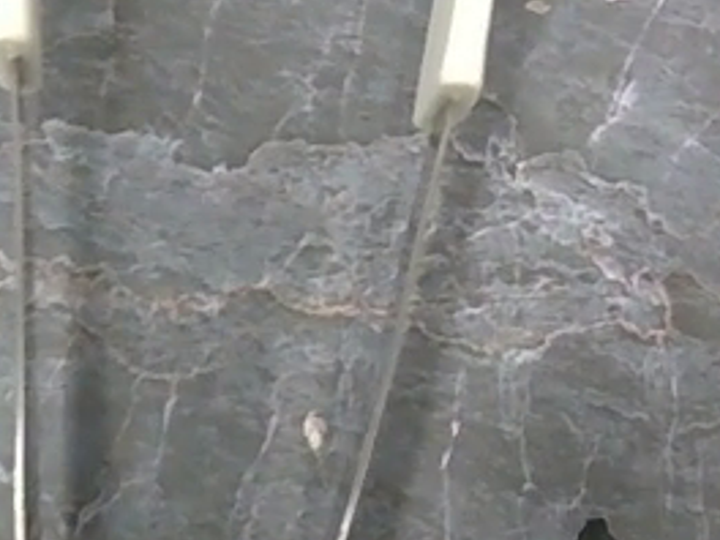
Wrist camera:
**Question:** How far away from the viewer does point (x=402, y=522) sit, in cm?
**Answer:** around 16.8 centimetres

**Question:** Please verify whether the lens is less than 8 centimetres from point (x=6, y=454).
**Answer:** no

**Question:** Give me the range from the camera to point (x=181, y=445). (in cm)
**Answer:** around 16.6 centimetres

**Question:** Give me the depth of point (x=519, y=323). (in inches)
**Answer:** around 7.0 inches

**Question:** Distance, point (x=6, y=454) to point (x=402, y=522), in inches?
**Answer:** around 2.3 inches

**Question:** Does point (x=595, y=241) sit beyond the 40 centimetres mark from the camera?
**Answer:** no

